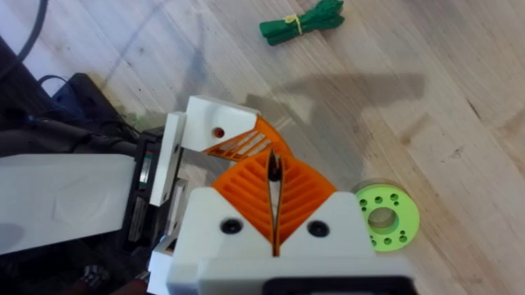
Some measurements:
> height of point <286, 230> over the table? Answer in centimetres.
29.8 centimeters
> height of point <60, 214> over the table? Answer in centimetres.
24.0 centimeters
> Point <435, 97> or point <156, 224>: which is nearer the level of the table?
point <435, 97>
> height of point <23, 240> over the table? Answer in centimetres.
25.8 centimeters
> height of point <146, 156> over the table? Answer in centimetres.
19.2 centimeters
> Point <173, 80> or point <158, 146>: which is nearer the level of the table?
point <173, 80>
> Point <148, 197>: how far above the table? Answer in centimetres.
19.5 centimeters
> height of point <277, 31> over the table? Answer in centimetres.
2.4 centimeters
